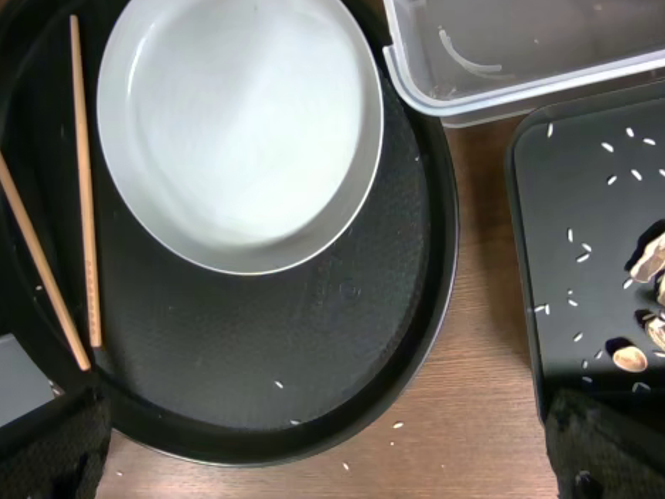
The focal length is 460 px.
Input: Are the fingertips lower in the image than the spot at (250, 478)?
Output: No.
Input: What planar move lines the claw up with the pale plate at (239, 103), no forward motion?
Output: The in-plane displacement between the gripper axis and the pale plate amounts to 56 millimeters to the left and 30 millimeters up.
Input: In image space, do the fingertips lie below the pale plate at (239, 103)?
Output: Yes.
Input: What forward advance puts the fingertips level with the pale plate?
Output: The remaining forward travel before the fingers are even with the pale plate is 230 millimeters.
